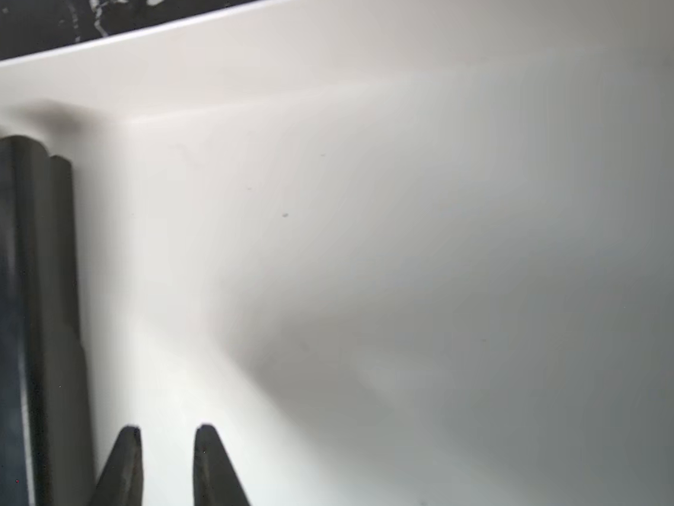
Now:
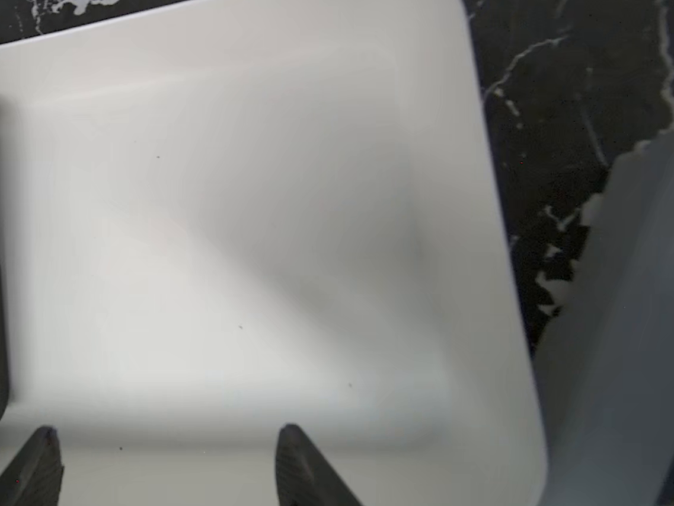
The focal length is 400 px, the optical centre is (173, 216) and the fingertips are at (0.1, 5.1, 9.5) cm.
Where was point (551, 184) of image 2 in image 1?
out of view
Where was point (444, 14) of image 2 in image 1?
out of view
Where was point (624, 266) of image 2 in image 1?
out of view
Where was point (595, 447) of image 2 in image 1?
out of view
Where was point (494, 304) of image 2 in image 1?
out of view
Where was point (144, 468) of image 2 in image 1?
out of view
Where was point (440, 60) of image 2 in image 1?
out of view
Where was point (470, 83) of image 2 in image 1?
out of view
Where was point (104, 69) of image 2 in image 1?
[194, 85]
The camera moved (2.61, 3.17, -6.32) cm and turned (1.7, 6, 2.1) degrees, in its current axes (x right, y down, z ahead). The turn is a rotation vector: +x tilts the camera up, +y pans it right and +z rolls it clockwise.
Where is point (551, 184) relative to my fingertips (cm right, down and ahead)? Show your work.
Same point in image 1: out of view, so can't triangulate
Depth: about 16.3 cm
Right of the camera = (x - centre x) * depth / focal length = (551 - 173) * 16.3 / 400 = 15.4 cm
Down from the camera = (y - centre y) * depth / focal length = (184 - 216) * 16.3 / 400 = -1.3 cm
Offset = (right, down, depth) - fingertips = (15.4, -1.3, 16.3) - (0.1, 5.1, 9.5) = (15.3, -6.4, 6.8) cm
Would the fingertips close on that exact spot? no
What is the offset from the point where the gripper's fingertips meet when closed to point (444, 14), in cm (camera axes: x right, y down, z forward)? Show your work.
Same point in image 1: out of view, so can't triangulate
Depth: about 14.8 cm
Right of the camera: about 10.1 cm
Down from the camera: about -7.0 cm
Offset = (right, down, depth) - fingertips = (10.1, -7.0, 14.8) - (0.1, 5.1, 9.5) = (10.0, -12.1, 5.3) cm
Would the fingertips close on that exact spot? no
